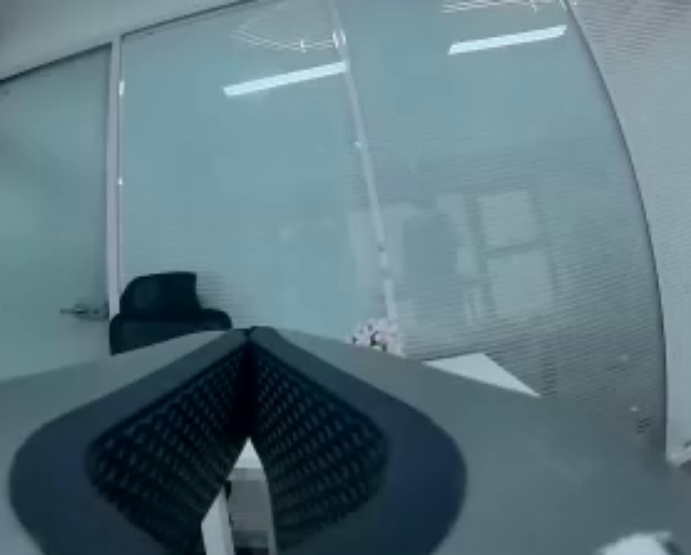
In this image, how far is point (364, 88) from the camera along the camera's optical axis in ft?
4.518

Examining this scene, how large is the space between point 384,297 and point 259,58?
1101 millimetres

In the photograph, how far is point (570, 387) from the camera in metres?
1.435

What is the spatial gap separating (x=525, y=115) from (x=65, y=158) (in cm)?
206.2

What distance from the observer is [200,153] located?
139.8cm

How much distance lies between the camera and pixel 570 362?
1.430 m

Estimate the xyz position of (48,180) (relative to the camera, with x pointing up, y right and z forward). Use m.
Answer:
(0.381, -1.417, 1.414)

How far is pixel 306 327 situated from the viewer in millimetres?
1438

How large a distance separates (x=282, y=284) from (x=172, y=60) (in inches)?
44.27

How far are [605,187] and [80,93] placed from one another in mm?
2399

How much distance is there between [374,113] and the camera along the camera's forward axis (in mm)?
1382

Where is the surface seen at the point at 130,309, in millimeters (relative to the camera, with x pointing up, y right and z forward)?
(-162, -789, 1306)

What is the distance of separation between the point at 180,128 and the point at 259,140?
36.9 centimetres

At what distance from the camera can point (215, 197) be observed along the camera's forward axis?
55.53 inches

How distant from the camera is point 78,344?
145.2cm

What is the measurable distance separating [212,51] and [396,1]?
867mm

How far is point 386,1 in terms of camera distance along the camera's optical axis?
4.436 ft

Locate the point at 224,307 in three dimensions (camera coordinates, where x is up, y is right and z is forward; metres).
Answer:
(-0.129, -0.455, 1.437)
